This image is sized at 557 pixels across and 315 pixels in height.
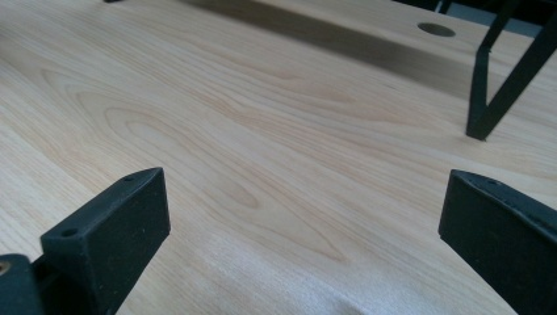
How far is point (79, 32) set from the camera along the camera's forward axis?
7.76 inches

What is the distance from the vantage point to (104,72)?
0.542 feet

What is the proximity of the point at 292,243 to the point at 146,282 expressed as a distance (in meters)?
0.049

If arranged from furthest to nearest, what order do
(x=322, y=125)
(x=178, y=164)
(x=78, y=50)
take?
1. (x=78, y=50)
2. (x=322, y=125)
3. (x=178, y=164)

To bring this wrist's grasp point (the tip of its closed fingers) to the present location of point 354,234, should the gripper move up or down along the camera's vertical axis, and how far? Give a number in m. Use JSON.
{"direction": "down", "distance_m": 0.023}

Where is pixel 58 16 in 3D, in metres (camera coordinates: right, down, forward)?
(-0.163, -0.105, 0.210)

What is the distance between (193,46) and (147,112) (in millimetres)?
81

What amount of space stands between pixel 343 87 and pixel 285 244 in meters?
0.120

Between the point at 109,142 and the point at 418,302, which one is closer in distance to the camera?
the point at 418,302

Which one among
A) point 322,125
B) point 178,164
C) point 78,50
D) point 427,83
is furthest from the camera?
point 427,83

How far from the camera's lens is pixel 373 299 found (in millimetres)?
92

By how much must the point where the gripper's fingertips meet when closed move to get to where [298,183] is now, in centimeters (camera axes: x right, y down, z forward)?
(0.0, 0.5, 1.2)

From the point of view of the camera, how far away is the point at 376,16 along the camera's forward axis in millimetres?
292

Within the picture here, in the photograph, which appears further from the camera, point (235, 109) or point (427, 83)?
point (427, 83)

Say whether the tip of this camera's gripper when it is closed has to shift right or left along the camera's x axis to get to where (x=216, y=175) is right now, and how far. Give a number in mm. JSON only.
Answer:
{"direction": "left", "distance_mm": 35}

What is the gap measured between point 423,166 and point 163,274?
124 millimetres

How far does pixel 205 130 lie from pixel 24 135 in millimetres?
76

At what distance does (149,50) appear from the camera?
0.190 meters

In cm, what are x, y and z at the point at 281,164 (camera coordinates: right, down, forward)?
(0.2, 0.3, 13.0)

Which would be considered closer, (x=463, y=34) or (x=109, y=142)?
(x=109, y=142)

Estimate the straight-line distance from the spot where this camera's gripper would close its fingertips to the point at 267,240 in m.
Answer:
0.028

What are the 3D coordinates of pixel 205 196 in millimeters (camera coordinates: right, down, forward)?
(-28, 15, 112)

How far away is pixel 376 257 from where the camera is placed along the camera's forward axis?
103 millimetres

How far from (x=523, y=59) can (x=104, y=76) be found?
211 millimetres

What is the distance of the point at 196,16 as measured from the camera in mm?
242

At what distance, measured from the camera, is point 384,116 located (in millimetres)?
167

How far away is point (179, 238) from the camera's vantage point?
98 millimetres
